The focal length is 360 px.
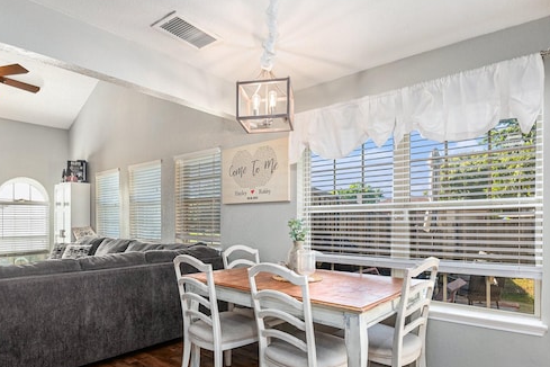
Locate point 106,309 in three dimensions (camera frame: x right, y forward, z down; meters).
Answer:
(-1.45, 2.99, 1.08)

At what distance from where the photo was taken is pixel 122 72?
8.88ft

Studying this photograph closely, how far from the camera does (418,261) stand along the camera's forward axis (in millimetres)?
2803

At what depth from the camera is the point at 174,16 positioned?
2431 millimetres

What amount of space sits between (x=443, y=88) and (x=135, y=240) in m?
4.50

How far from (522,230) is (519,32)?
131 centimetres

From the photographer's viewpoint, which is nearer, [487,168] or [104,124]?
[487,168]

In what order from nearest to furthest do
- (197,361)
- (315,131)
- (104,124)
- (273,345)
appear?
(273,345) < (197,361) < (315,131) < (104,124)

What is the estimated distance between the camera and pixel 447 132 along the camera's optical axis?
261 centimetres

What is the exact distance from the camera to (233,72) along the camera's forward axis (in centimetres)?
334

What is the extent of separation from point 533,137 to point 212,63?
245cm

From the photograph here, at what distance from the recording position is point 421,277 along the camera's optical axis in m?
2.94

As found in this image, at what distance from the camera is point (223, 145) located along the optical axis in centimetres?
434

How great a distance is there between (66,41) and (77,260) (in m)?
1.70

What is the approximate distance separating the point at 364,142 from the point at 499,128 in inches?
37.0

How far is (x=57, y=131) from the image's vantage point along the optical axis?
747 centimetres

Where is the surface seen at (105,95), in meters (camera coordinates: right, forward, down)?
(-3.11, 6.57, -1.61)

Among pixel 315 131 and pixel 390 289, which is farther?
pixel 315 131

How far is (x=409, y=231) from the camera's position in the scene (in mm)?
2897

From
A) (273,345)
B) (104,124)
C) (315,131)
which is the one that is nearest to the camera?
(273,345)

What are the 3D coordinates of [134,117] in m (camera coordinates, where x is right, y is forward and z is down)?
(-2.33, 5.93, -1.08)

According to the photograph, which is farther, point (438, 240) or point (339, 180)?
point (339, 180)

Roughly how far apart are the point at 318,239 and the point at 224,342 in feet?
4.63
